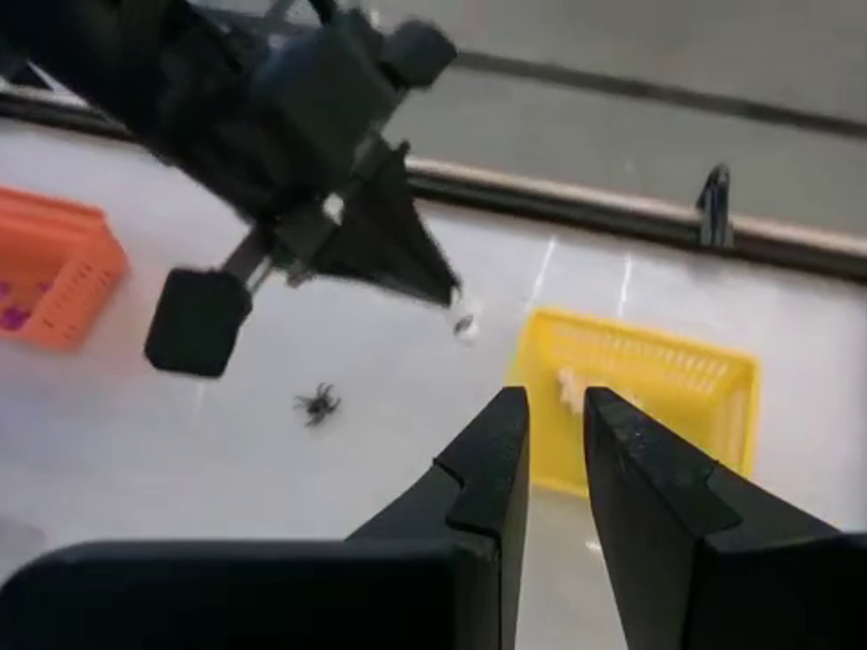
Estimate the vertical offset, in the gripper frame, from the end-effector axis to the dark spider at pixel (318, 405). Move the gripper 14.9 centimetres down.
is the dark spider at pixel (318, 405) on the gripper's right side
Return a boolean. false
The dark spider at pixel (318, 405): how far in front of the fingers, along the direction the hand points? 28.2 centimetres or so.
